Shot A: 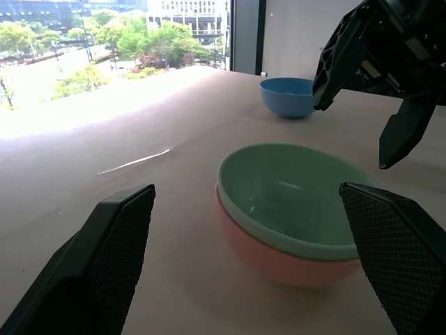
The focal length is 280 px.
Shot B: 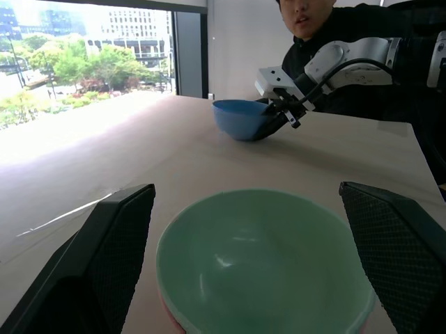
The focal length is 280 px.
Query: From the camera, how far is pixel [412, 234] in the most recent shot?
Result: 6.5 centimeters
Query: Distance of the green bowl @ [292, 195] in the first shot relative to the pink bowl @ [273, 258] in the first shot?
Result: 10.4 centimeters
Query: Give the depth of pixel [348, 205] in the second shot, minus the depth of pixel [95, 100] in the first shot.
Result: -53.0 centimeters
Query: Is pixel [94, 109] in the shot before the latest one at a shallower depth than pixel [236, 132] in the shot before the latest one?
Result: Nope
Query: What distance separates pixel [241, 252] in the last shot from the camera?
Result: 24.2 centimeters
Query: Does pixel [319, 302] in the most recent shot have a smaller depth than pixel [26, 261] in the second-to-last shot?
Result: Yep
